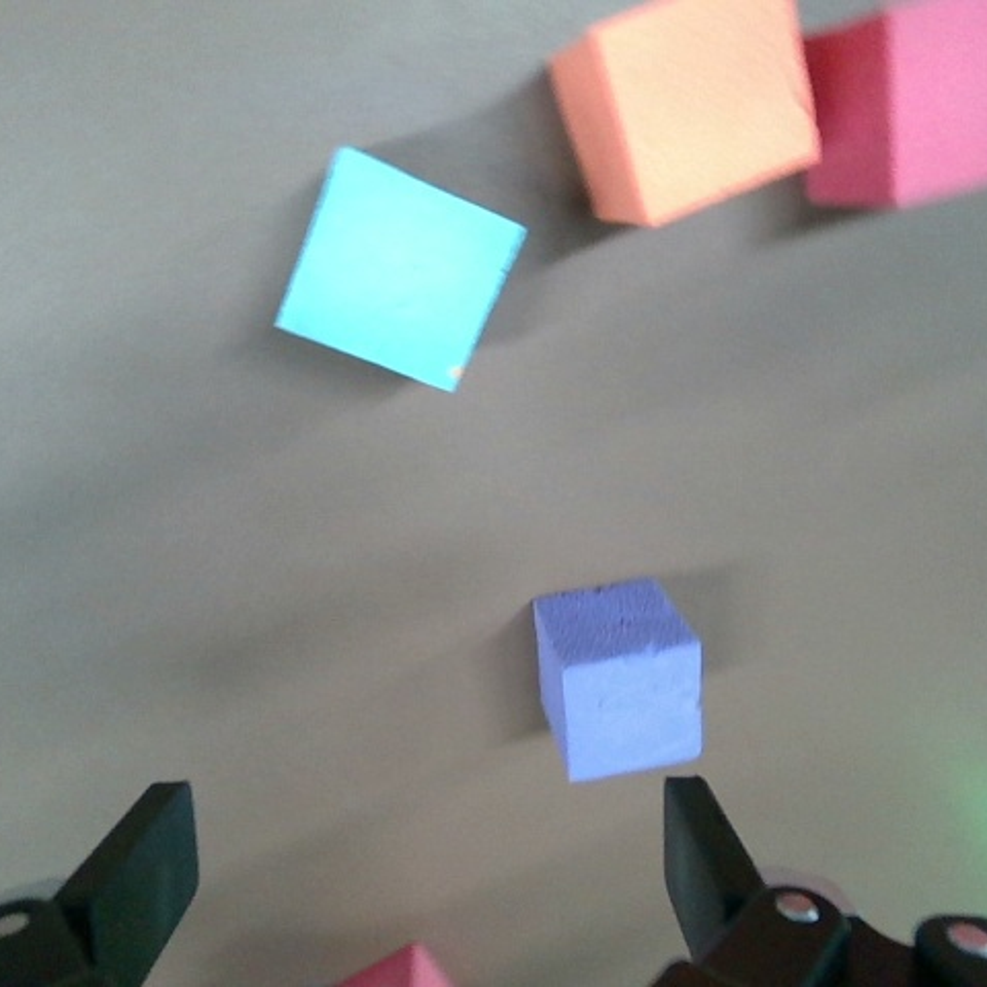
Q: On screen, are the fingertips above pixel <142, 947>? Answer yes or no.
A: Yes.
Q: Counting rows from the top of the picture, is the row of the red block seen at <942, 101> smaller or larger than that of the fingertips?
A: Smaller.
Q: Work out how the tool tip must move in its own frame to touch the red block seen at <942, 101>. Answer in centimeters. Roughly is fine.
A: 16 cm right, then 17 cm up, then 10 cm forward.
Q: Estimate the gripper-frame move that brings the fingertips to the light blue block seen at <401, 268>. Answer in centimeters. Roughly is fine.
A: 1 cm left, then 12 cm up, then 10 cm forward.
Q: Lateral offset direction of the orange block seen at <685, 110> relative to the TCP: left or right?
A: Right.
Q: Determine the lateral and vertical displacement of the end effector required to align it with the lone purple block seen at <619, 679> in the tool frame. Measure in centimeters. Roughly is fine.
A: 7 cm right, then 3 cm down.
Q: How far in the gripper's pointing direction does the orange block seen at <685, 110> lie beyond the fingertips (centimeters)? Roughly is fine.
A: 9 cm.
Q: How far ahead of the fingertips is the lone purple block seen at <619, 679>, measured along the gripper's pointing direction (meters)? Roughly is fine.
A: 0.16 m.
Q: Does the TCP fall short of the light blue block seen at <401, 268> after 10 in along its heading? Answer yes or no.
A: No.
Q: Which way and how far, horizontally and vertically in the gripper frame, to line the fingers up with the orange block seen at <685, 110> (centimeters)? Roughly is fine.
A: 7 cm right, then 17 cm up.
